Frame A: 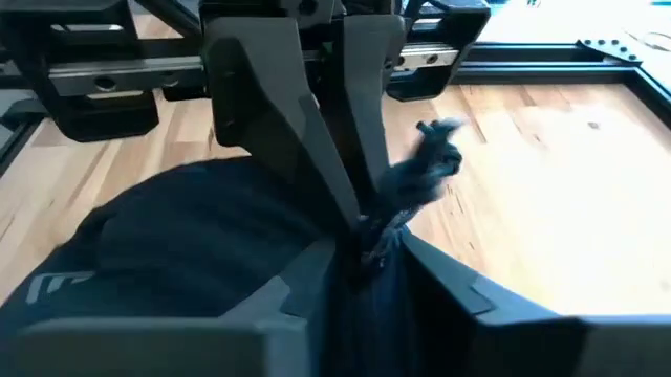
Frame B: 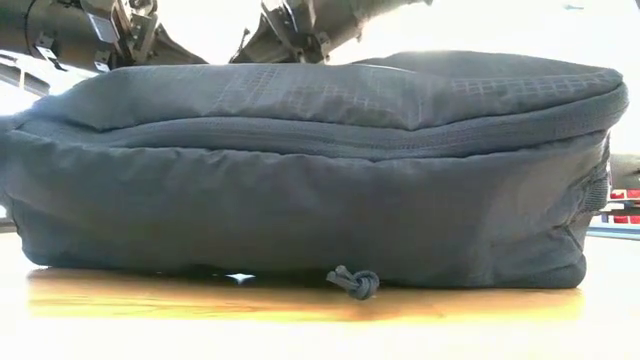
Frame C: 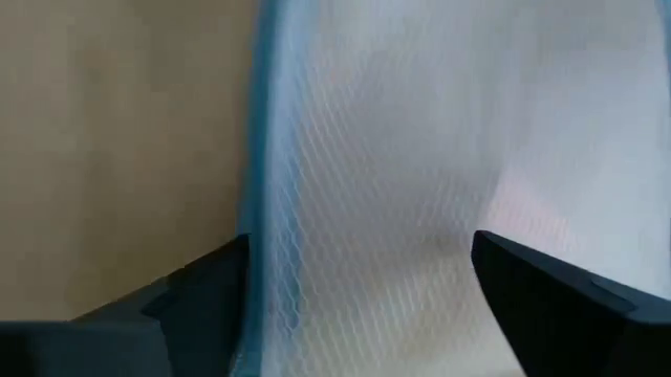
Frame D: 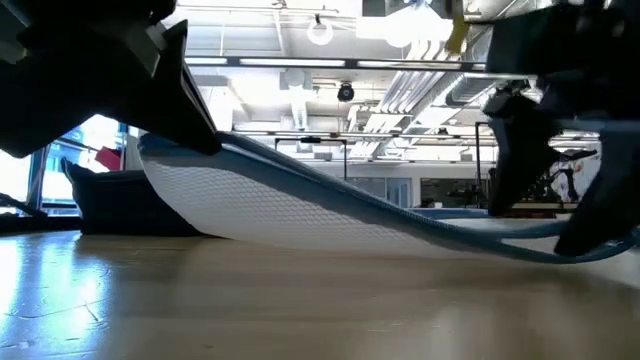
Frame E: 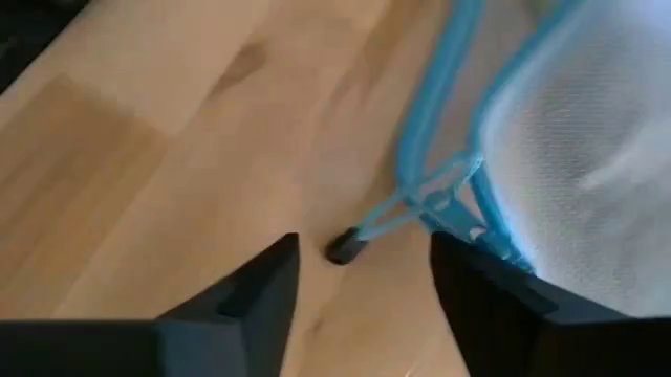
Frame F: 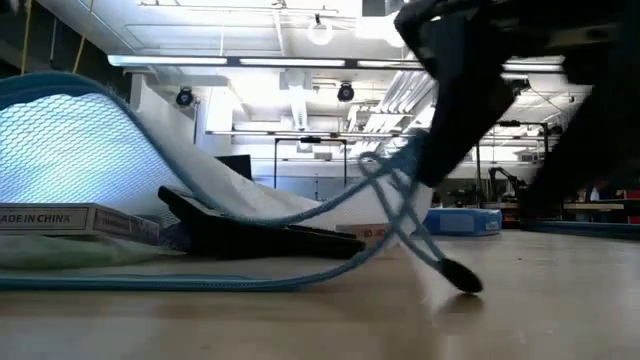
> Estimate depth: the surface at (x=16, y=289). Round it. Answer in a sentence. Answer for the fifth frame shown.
It's roughly 11 cm from the lens.
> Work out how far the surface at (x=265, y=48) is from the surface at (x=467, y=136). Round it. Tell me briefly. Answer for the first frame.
Straight line: 32 cm.
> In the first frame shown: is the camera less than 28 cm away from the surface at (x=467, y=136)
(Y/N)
N
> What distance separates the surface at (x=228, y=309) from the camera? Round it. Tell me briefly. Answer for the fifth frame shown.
Depth: 6 cm.
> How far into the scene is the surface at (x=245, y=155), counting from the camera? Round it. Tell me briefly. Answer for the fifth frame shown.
Maybe 14 cm.
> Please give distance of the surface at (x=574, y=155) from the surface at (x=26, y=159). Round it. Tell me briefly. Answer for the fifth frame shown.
24 cm
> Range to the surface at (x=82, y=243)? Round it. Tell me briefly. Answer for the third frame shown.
Roughly 10 cm from the viewpoint.
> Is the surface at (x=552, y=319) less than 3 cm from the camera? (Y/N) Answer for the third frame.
N
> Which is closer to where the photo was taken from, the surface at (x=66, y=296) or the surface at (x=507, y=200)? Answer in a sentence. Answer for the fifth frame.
That's the surface at (x=66, y=296).
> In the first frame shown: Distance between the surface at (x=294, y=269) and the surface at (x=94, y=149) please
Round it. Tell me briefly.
About 37 cm.
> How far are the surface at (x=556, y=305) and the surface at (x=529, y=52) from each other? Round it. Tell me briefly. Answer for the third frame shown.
Looks like 14 cm.
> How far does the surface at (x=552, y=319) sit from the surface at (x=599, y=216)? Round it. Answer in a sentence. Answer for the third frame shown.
The distance is about 13 cm.
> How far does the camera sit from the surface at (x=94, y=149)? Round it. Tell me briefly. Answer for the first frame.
Approximately 35 cm.
